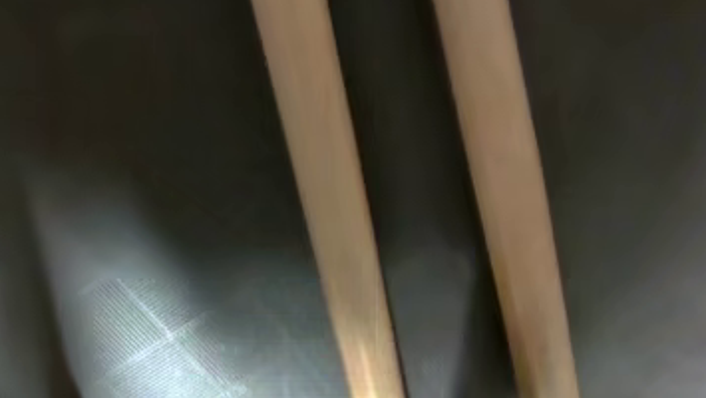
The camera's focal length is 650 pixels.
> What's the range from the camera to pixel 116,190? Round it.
Roughly 8 cm.
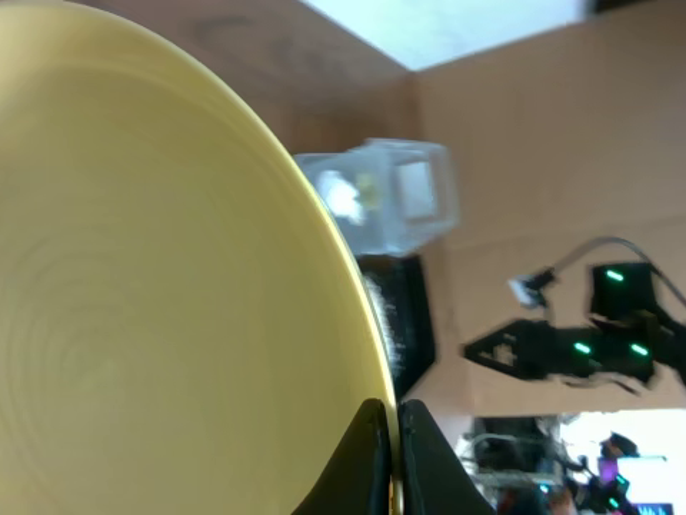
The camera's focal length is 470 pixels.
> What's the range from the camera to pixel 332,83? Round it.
Roughly 68 cm.
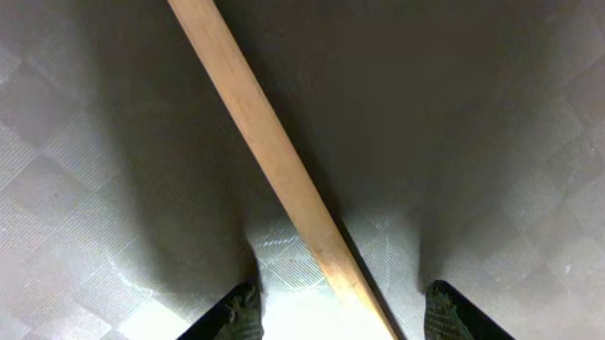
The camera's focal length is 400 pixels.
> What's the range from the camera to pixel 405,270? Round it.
Roughly 10 cm.
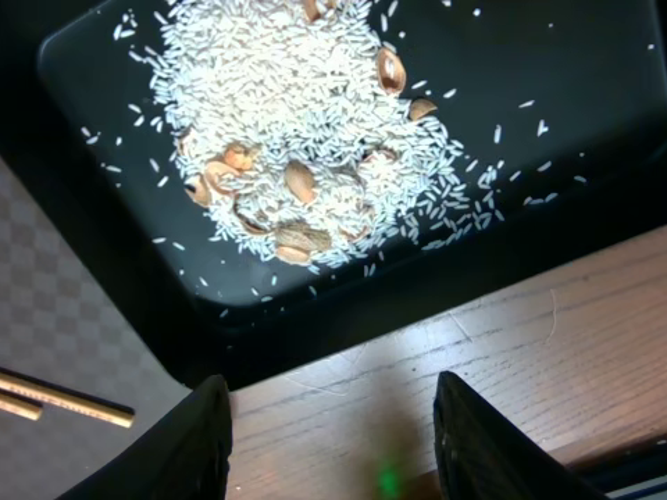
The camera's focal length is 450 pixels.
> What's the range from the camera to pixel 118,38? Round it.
Roughly 19 cm.
